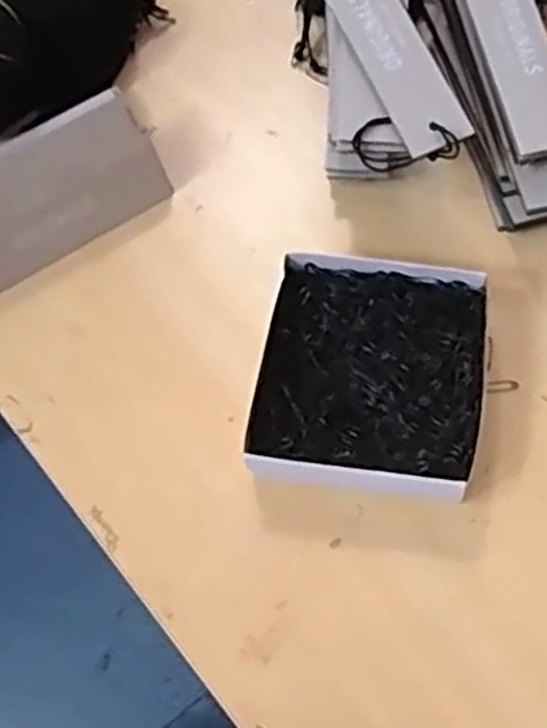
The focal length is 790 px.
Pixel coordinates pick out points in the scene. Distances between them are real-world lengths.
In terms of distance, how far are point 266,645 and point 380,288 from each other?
6.56 inches

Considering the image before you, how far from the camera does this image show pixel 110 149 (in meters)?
0.416

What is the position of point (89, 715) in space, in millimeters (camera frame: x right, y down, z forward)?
(-225, 445, 1027)

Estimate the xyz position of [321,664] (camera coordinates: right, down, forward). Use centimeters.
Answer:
(2.1, 12.3, 32.0)

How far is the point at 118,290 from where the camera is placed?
0.410 meters

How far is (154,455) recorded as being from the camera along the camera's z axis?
373 millimetres

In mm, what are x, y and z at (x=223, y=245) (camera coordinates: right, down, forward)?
(-23, -60, 415)

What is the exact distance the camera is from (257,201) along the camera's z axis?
1.401 feet

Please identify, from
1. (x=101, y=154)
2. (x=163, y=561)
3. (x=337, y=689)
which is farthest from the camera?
(x=101, y=154)

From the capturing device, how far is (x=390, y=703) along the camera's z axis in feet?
1.023

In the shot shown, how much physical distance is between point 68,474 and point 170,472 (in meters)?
0.046

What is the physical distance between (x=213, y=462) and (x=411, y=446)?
3.60 inches

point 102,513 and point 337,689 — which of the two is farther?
point 102,513

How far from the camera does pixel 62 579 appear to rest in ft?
3.626

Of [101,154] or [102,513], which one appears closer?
[102,513]

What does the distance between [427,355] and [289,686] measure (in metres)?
0.153

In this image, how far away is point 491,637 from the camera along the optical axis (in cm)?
31.5

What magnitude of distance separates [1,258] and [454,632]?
0.279 metres

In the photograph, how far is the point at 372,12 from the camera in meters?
0.367

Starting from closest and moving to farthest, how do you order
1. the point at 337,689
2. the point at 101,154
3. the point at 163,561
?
the point at 337,689 → the point at 163,561 → the point at 101,154

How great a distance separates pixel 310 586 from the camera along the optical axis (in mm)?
335

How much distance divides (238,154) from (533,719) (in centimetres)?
31.6
